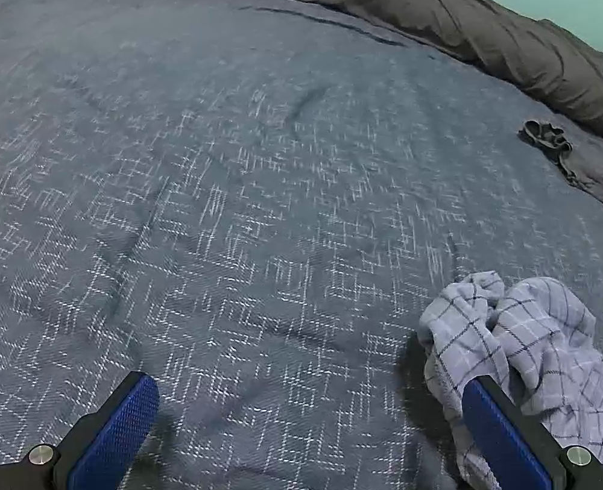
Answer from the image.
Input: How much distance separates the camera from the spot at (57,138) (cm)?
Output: 20.8 cm.
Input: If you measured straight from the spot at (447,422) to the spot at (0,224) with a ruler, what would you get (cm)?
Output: 25.4 cm.
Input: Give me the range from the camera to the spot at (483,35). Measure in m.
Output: 0.684 m.
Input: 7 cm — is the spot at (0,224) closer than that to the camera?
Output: No.
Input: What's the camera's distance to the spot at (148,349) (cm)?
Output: 14.5 cm.
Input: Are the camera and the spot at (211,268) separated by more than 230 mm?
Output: No.
